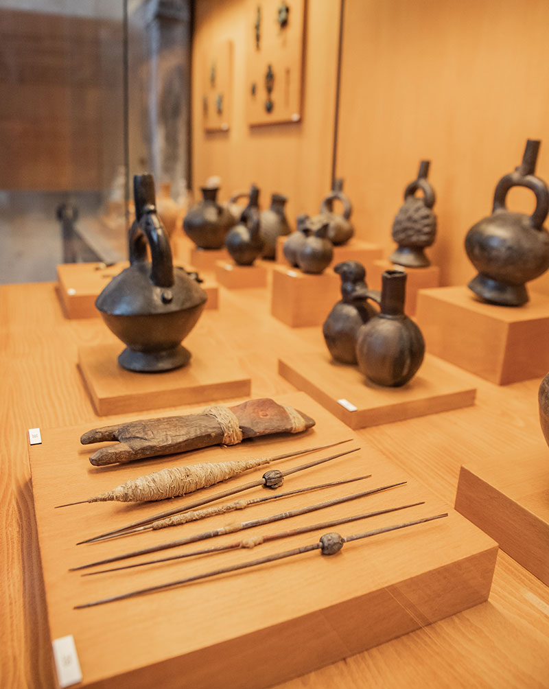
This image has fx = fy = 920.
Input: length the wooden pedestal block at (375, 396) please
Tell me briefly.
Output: Roughly 21.7 centimetres.
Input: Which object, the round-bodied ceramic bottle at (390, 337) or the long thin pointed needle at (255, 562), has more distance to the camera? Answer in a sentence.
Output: The farther one is the round-bodied ceramic bottle.
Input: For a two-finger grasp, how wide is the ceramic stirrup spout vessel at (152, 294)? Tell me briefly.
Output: Looks like 11.1 centimetres.
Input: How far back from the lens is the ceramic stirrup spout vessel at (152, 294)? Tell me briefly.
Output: Close to 95.4 centimetres.
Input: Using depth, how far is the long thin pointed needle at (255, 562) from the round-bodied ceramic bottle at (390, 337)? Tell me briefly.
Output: About 35.4 centimetres.
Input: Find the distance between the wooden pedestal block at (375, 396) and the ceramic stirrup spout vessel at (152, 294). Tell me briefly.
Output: Just about 26.0 centimetres.
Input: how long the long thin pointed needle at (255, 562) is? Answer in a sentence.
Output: It comes to about 28.2 centimetres.
